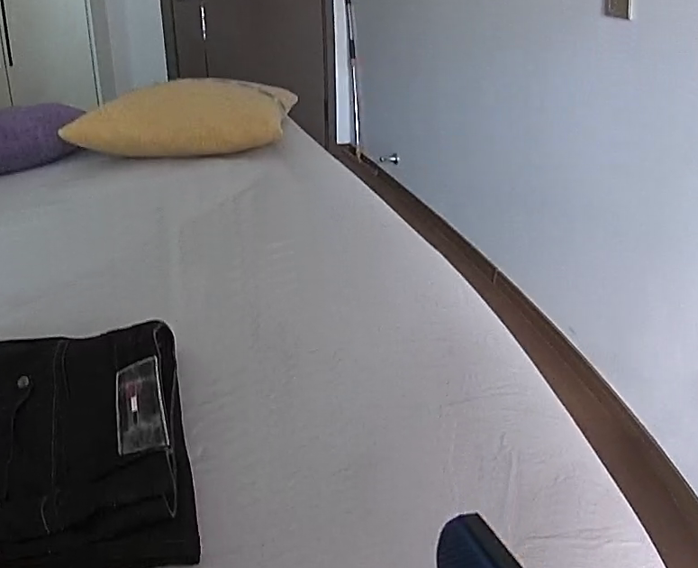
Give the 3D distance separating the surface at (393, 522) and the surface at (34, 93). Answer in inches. About 109.4 in.
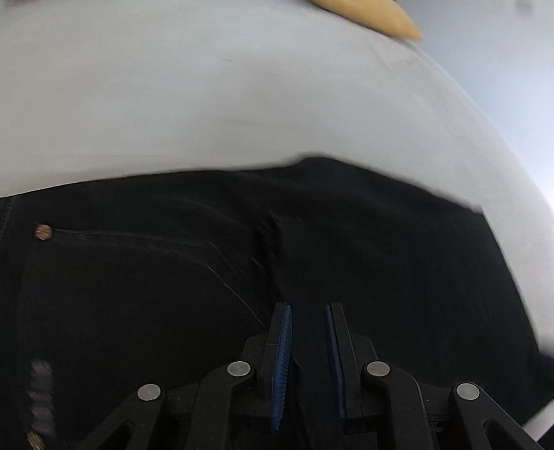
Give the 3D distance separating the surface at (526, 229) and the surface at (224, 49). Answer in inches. About 22.8 in.
